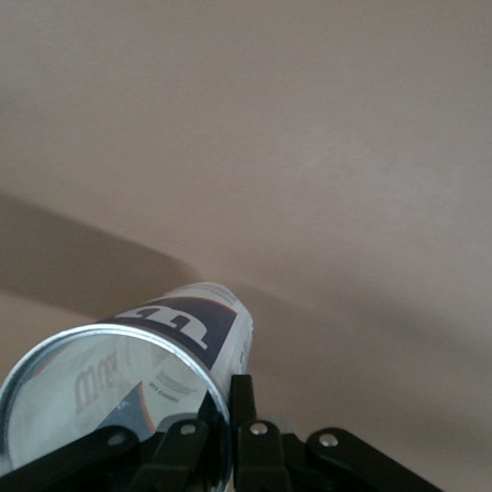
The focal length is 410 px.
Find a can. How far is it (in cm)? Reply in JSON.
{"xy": [154, 366], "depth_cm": 20.3}
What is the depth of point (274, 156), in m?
0.360
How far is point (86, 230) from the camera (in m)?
0.345
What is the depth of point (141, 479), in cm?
8.9
